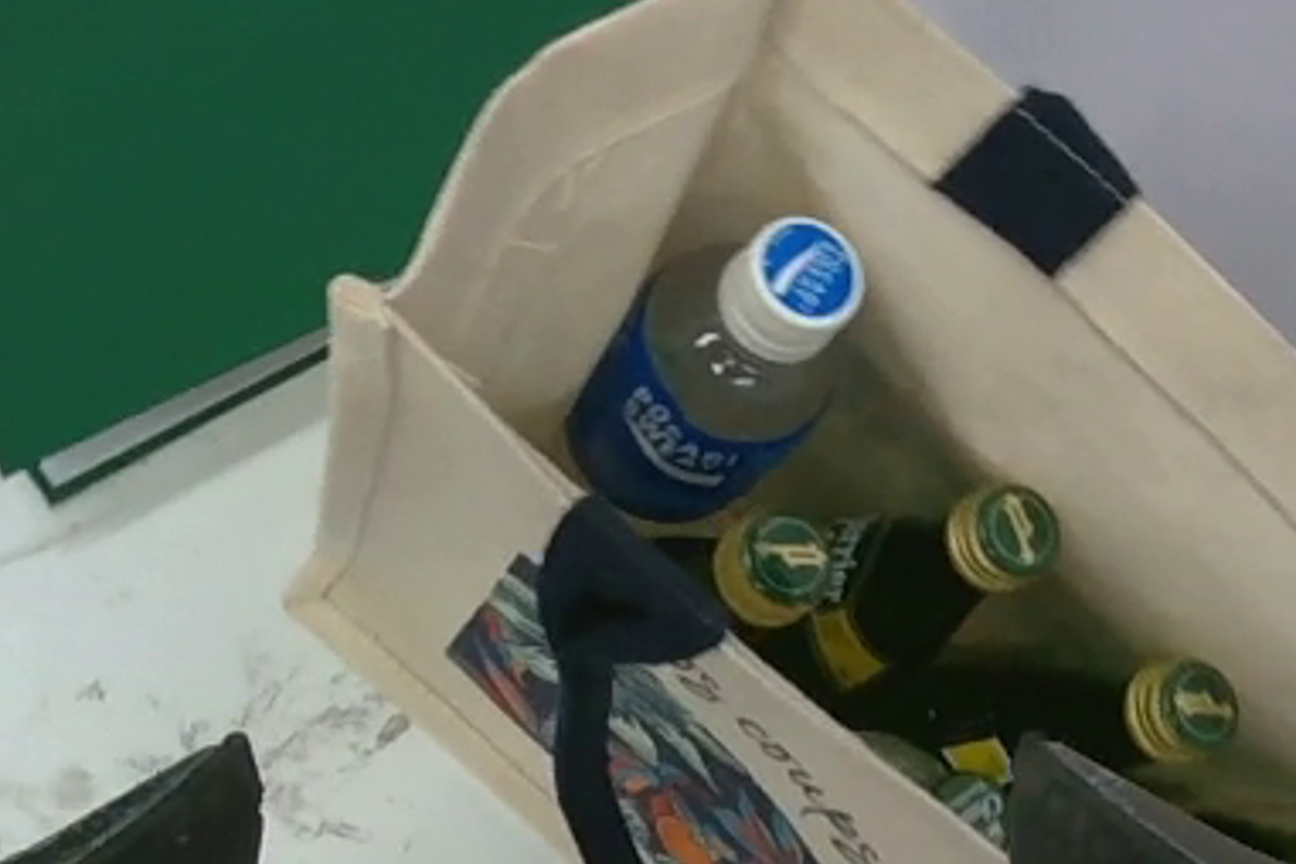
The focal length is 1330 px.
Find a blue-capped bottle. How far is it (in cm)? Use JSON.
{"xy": [716, 369], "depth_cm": 34.8}
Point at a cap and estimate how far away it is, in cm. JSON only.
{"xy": [794, 284], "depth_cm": 32.0}
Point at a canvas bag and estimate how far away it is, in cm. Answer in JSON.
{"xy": [1049, 341], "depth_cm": 32.8}
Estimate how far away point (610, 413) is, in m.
0.371
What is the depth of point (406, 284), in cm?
24.7
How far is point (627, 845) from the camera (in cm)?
33.2
